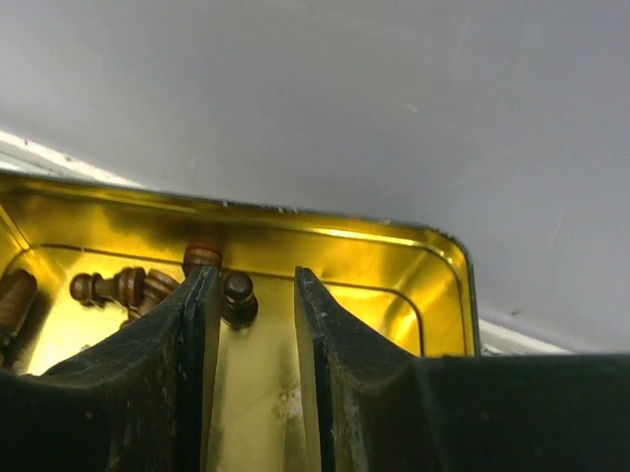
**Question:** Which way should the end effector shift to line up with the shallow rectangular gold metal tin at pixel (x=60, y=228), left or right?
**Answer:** left

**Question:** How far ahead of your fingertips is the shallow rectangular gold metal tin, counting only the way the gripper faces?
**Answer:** about 3.4 centimeters

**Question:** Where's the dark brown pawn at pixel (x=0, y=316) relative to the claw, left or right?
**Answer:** left

